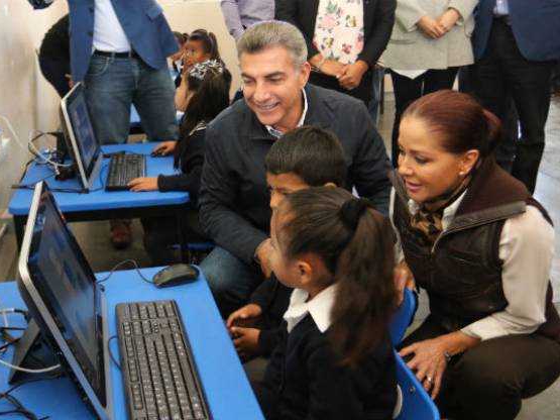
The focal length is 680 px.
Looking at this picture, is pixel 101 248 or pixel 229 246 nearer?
pixel 229 246

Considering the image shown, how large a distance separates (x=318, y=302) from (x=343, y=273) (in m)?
0.11

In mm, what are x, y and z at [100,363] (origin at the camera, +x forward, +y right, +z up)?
(1332, -354, -303)

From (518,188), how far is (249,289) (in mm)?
965

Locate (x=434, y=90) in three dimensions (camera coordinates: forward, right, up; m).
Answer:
(3.67, 0.84, 0.65)

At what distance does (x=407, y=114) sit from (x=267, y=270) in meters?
0.65

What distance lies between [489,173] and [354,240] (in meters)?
0.66

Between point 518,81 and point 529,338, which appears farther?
point 518,81

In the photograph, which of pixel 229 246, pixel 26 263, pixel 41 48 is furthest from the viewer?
pixel 41 48

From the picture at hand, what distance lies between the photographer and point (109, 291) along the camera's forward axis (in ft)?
5.75

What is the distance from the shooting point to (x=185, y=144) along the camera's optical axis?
8.92ft

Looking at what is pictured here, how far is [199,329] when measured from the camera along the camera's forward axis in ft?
5.14

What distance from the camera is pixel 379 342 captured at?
4.32ft

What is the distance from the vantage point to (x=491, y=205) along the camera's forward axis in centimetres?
174

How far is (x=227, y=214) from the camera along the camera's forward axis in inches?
89.4

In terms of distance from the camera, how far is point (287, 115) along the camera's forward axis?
7.27 feet

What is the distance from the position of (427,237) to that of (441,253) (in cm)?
8

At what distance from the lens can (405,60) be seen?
3.59m

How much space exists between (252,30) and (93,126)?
1272mm

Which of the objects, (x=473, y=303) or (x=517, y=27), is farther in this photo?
(x=517, y=27)

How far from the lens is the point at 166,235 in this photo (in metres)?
2.76

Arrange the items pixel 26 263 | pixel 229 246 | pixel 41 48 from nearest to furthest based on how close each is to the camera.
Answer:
pixel 26 263 → pixel 229 246 → pixel 41 48

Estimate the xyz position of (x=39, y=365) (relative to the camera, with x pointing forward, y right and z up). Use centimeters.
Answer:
(143, -51, -33)
